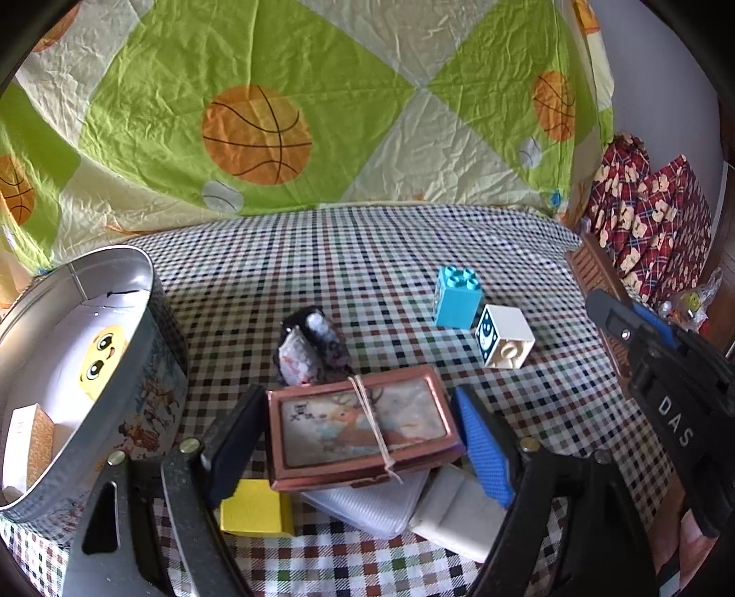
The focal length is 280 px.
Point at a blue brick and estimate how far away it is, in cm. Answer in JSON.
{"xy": [458, 293], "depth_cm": 20.6}
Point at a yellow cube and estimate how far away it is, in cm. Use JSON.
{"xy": [256, 510], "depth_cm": 8.9}
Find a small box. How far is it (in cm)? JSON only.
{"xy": [504, 336], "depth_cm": 17.4}
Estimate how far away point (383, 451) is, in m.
0.090
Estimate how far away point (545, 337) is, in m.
0.219
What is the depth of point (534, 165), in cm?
42.1
